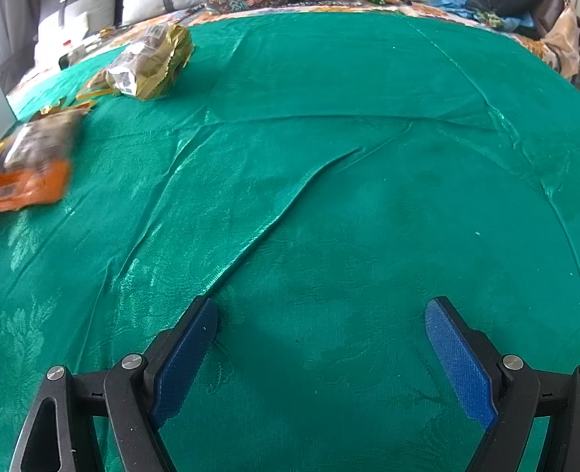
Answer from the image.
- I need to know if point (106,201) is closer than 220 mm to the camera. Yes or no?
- yes
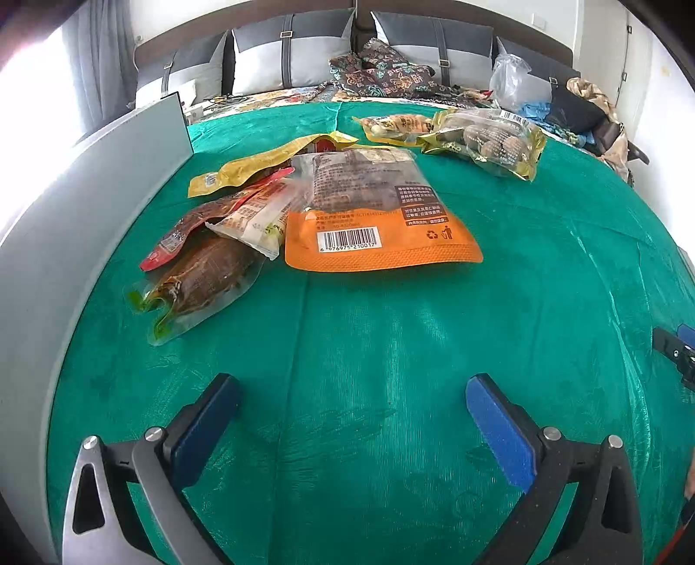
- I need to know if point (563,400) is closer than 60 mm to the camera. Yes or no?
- no
